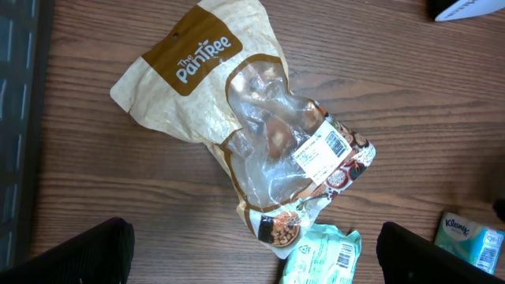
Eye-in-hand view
<question>If this image were spun half a turn, would the gripper appear left of the little green packet @ (325,255)?</question>
<answer>no</answer>
<question>A stop to keep the little green packet @ (325,255) from being shoved away by the gripper should go on which side of the little green packet @ (325,255), left or right, in the camera's view?</question>
<answer>right</answer>
